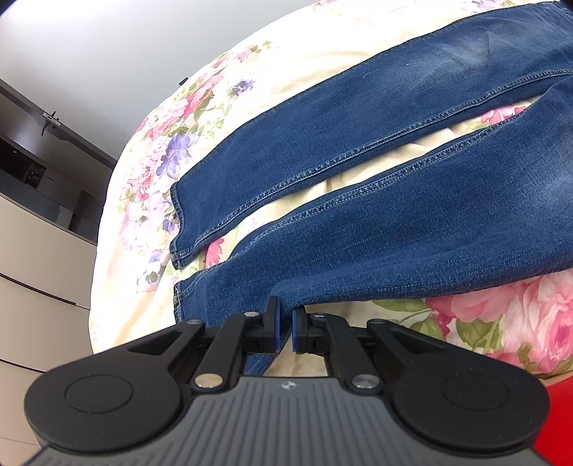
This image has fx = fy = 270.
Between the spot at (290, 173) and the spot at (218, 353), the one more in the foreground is the spot at (218, 353).
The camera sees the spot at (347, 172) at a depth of 26.6cm.
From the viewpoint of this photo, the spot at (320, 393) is 5.7cm away.
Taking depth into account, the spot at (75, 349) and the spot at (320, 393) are 161.9cm apart.
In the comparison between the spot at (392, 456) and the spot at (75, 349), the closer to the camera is the spot at (392, 456).
